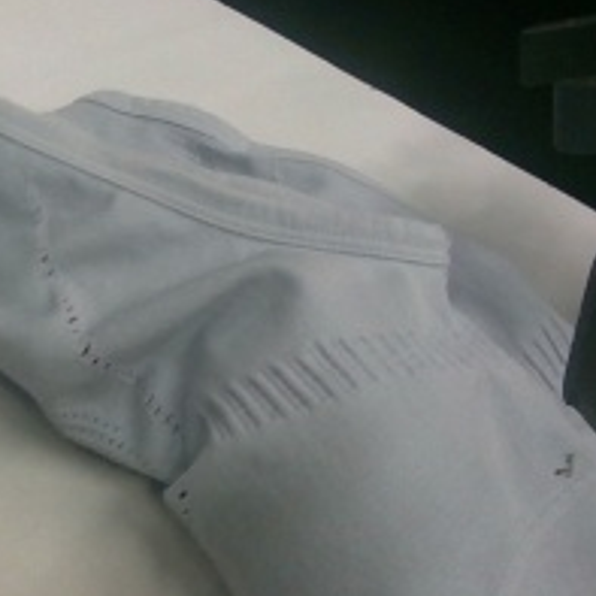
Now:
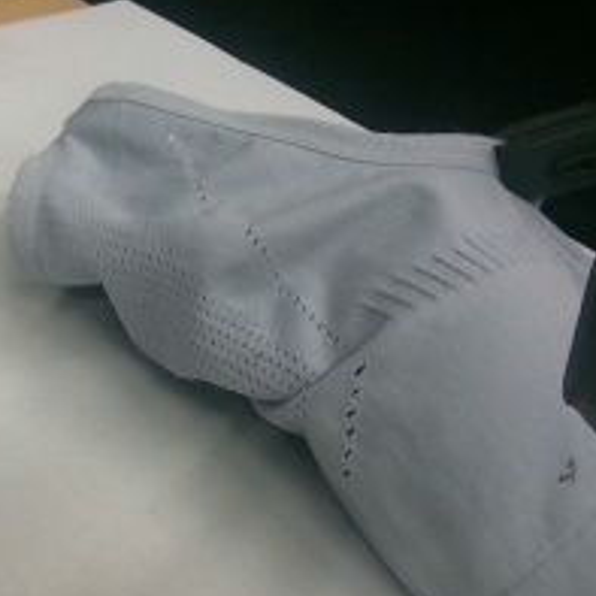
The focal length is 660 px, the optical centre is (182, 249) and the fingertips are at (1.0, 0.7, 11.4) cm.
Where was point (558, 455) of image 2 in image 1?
[552, 452]
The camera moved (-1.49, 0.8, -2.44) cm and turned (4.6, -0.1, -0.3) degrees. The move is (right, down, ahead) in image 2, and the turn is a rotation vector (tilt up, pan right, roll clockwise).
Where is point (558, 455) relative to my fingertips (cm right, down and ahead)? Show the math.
Same point in image 1: (552, 452)
Lens distortion: small
Corrected for the turn = (552, 452) rotated by (-4.6, 0.1, 0.3) degrees = (563, 514)
Disparity in y = 514 − 455 = 59 px
Pixels from centre = 514 − 249 = 265 px
Depth = (focal length × move down − pixels from centre × move ahead) ÷ disparity = (660 × 0.8 − 265 × (-2.44)) ÷ 59 = (528 − (-646.6)) ÷ 59 = 1174.6 ÷ 59 = 19.9 cm
Right of the camera = (x − centre x) × depth ÷ focal length = (558 − 182) × 19.9 ÷ 660 = 11.3 cm
Down from the camera = (y − centre y) × depth ÷ focal length = (455 − 249) × 19.9 ÷ 660 = 6.2 cm
Offset = (right, down, depth) − fingertips = (11.3, 6.2, 19.9) − (1.0, 0.7, 11.4) = (10.3, 5.5, 8.5) cm
If I closed now, would that point be between the fingertips? no
